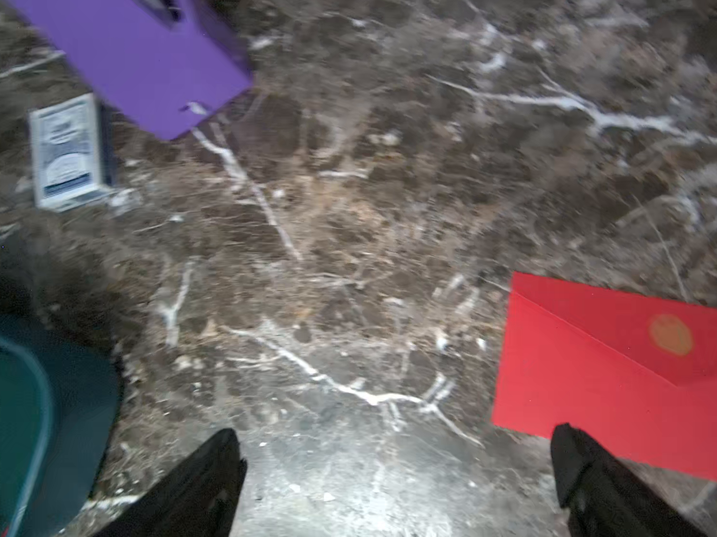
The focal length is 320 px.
The lateral offset of the teal storage box at x=27, y=389 from the gripper fingertips is 30.4 cm left.
In the eye-in-hand camera, the up/down gap between the gripper's aim and the white card pack at x=72, y=173 is 1.9 cm up.
The TCP must translate sideways to align with the white card pack at x=72, y=173, by 30.2 cm left.
